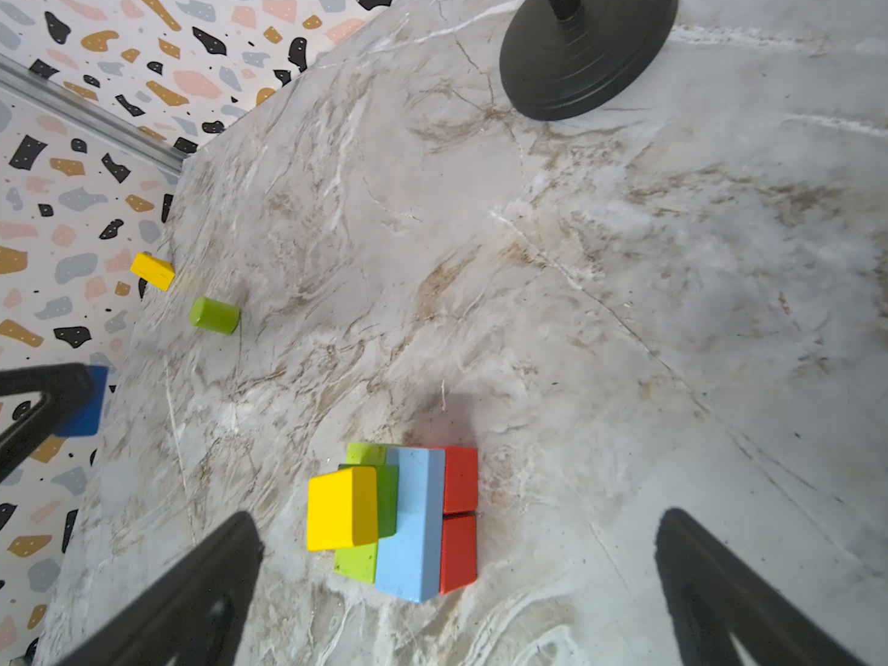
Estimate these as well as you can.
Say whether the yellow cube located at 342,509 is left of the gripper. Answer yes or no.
Yes

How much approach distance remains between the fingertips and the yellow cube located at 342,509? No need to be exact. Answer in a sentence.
The axial distance from the jaws to the yellow cube located at 342,509 is 6cm.

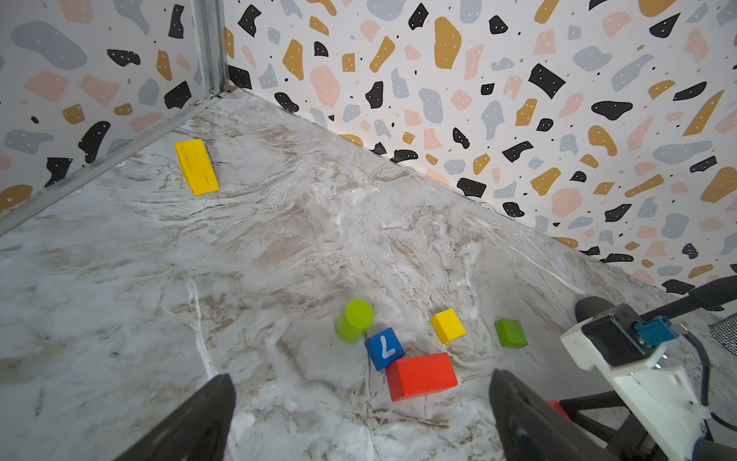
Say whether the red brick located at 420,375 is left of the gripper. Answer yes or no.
No

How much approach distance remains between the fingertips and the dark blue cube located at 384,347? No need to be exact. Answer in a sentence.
The axial distance from the jaws to the dark blue cube located at 384,347 is 13cm.

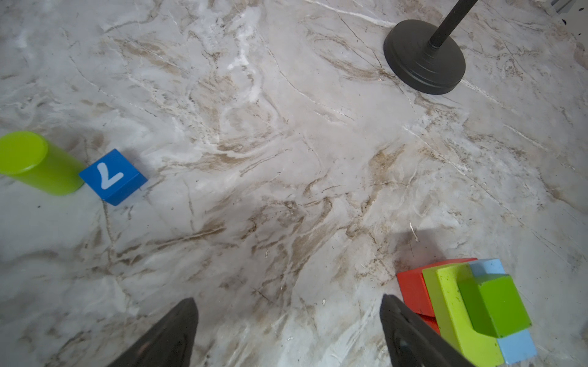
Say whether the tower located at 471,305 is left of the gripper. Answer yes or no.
No

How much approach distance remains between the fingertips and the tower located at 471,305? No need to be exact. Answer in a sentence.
The axial distance from the jaws to the tower located at 471,305 is 3cm.

